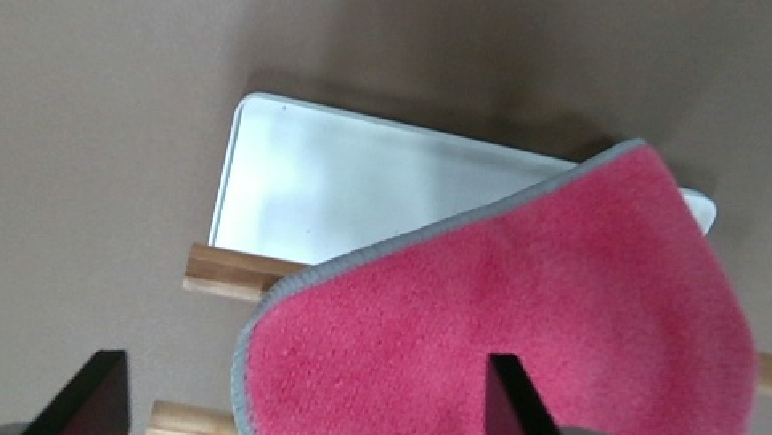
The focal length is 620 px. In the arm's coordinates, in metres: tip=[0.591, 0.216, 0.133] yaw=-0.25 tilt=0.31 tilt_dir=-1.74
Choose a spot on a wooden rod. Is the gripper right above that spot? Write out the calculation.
Wooden rod: at (217, 270)
Spot straight below the gripper: (311, 309)
Gap right in the picture ≈ -0.029 m
Gap up in the picture ≈ 0.008 m
Picture right, in the arm's axes = (cos(yaw), sin(yaw)) = (cos(-0.25), sin(-0.25)) = (0.969, -0.247)
Picture up, in the arm's axes = (-sin(yaw), cos(yaw)) = (0.247, 0.969)
Move = gap right × picture right + gap up × picture up = -0.029 × (0.969, -0.247) + 0.008 × (0.247, 0.969) = (-0.026, 0.015) m
Goal = tip + move = (0.591, 0.216) + (-0.026, 0.015) = (0.565, 0.231) m
Distance to move = √((-0.026)² + 0.015²) = 0.030 m
Lined up (within 0.02 m)? 0.030 ≥ 0.02, so no
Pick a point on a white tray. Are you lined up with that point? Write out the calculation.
White tray: at (323, 182)
Spot straight below the gripper: (311, 309)
Gap right in the picture ≈ 0.002 m
Gap up in the picture ≈ -0.015 m (as if seen from straight overhead; perspective puts the point's pixel above the landing spot)
Picture right, in the arm's axes = (cos(yaw), sin(yaw)) = (cos(-0.25), sin(-0.25)) = (0.969, -0.247)
Picture up, in the arm's axes = (-sin(yaw), cos(yaw)) = (0.247, 0.969)
Move = gap right × picture right + gap up × picture up = 0.002 × (0.969, -0.247) + (-0.015) × (0.247, 0.969) = (-0.002, -0.015) m
Goal = tip + move = (0.591, 0.216) + (-0.002, -0.015) = (0.589, 0.201) m
Distance to move = √((-0.002)² + (-0.015)²) = 0.015 m
Lined up (within 0.02 m)? 0.015 < 0.02, so yes
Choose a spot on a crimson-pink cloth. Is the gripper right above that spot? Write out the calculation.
Crimson-pink cloth: at (588, 276)
Spot straight below the gripper: (311, 309)
Gap right in the picture ≈ 0.094 m
Gap up in the picture ≈ -0.010 m (as if seen from straight overhead; perspective puts the point's pixel above the landing spot)
Picture right, in the arm's axes = (cos(yaw), sin(yaw)) = (cos(-0.25), sin(-0.25)) = (0.969, -0.247)
Picture up, in the arm's axes = (-sin(yaw), cos(yaw)) = (0.247, 0.969)
Move = gap right × picture right + gap up × picture up = 0.094 × (0.969, -0.247) + (-0.010) × (0.247, 0.969) = (0.089, -0.033) m
Goal = tip + move = (0.591, 0.216) + (0.089, -0.033) = (0.680, 0.183) m
Distance to move = √(0.089² + (-0.033)²) = 0.095 m
Lined up (within 0.02 m)? 0.095 ≥ 0.02, so no
